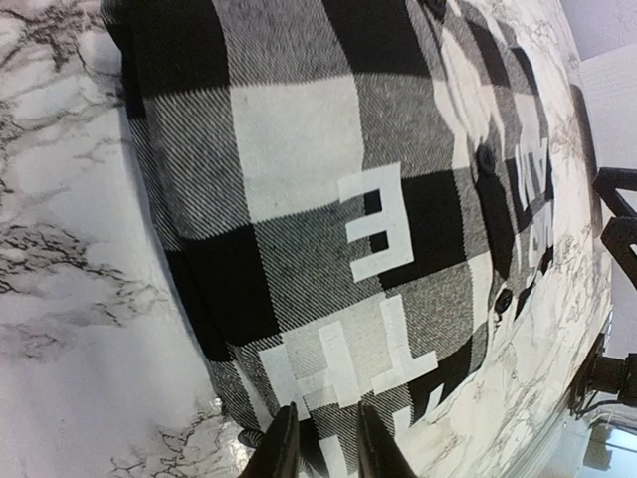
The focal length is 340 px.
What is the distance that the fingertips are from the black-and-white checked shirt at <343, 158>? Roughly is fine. 79 mm
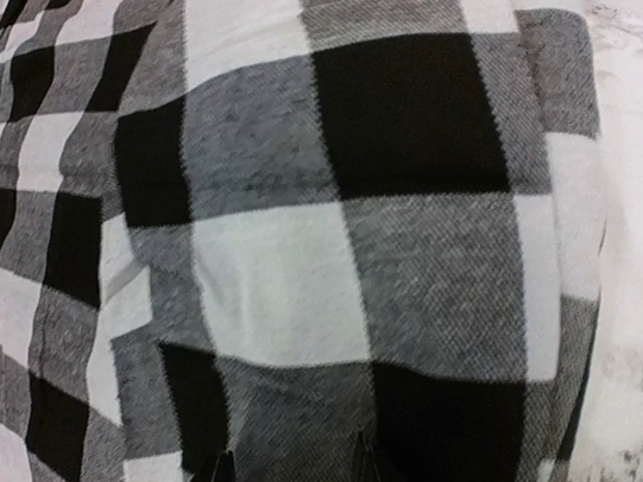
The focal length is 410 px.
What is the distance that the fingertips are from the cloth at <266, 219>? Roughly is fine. 63 mm
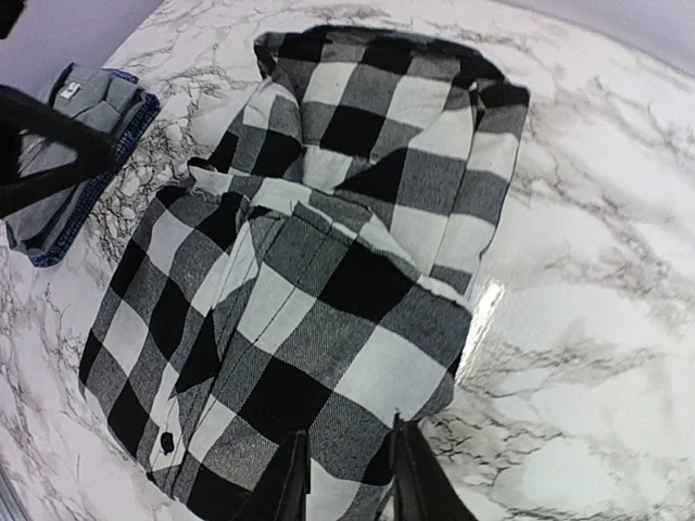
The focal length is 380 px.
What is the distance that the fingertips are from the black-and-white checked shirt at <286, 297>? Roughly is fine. 108 mm
